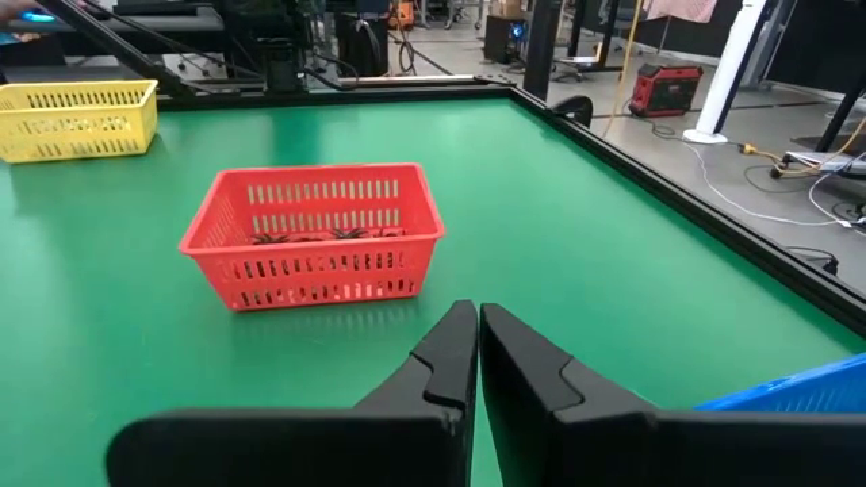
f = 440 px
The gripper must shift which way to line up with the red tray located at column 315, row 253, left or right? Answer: Left.
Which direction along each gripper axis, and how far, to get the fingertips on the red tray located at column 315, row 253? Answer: Left by 0.086 metres, down by 0.046 metres, forward by 0.158 metres.
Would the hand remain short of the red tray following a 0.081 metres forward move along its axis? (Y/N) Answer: Y.
